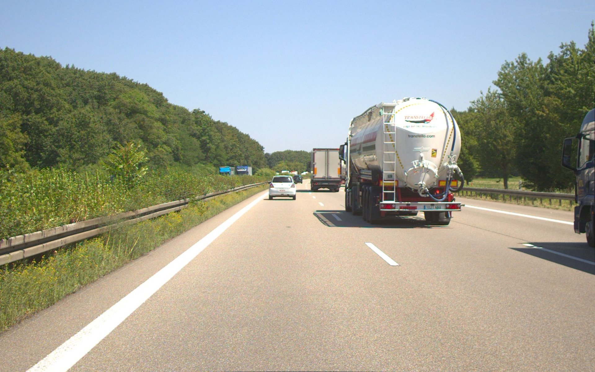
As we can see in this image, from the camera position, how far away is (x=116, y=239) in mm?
18937

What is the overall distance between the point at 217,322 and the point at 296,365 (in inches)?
98.3

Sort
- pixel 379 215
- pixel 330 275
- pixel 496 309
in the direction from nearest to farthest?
pixel 496 309 → pixel 330 275 → pixel 379 215

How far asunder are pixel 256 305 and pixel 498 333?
3.18 m

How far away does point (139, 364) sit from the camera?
27.8 feet

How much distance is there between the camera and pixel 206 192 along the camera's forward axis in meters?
40.1

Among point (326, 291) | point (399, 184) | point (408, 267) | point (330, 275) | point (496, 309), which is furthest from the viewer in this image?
point (399, 184)

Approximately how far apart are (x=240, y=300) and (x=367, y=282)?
2674mm

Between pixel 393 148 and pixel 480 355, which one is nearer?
pixel 480 355

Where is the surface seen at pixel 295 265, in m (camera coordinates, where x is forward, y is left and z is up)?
(17.63, -0.01, -1.38)

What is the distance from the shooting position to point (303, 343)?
9.61 metres

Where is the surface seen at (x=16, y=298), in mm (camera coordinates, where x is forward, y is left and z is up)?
(11212, 2945, -1220)

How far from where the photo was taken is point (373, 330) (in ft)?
34.4

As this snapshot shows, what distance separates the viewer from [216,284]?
14577 mm

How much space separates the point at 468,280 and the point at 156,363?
786cm

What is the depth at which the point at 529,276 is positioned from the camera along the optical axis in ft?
52.5

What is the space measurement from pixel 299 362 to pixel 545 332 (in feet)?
9.58

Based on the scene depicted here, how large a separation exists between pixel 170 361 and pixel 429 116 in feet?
71.1

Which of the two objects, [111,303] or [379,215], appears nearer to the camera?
[111,303]

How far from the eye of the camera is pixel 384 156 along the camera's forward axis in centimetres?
3215

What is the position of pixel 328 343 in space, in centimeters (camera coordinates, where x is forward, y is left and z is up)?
(964, -30, -145)

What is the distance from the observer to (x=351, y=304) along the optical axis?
1242 centimetres

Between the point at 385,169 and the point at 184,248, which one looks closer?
the point at 184,248
